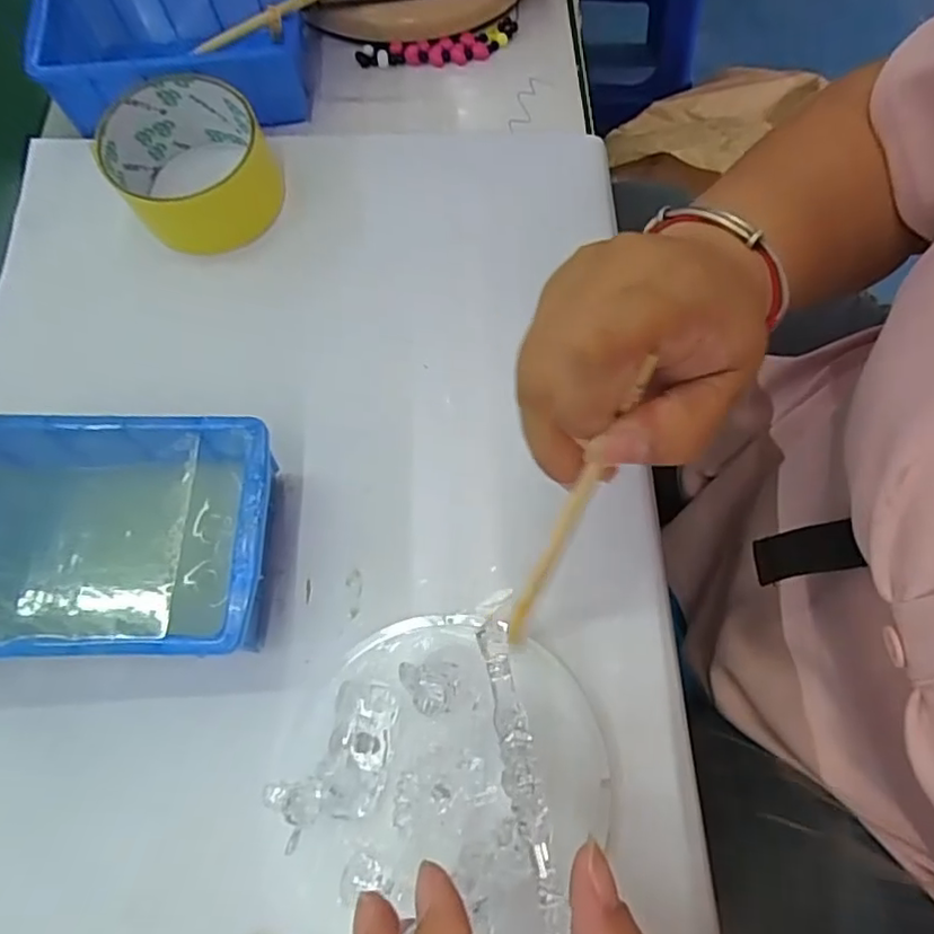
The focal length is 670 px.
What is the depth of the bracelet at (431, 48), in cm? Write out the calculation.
Edge pixels: (357, 63), (517, 31)
Actual size ≈ 10.8 cm
Size in pixels = √((517 - 357)² + (63 - 31)²) = 163 px
Depth = focal length · actual size / size in pixels = 670 · 10.8 / 163 = 44.4 cm
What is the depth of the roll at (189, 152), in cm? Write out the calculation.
Edge pixels: (140, 84), (248, 245)
Actual size ≈ 10.7 cm
Size in pixels = √((248 - 140)² + (245 - 84)²) = 194 px
Depth = focal length · actual size / size in pixels = 670 · 10.7 / 194 = 37.0 cm
